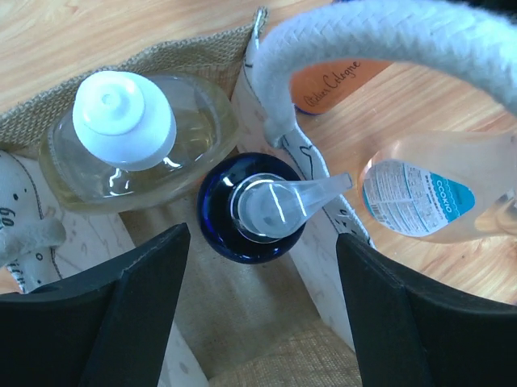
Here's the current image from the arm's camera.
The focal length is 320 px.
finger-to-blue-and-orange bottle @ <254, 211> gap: 37 mm.
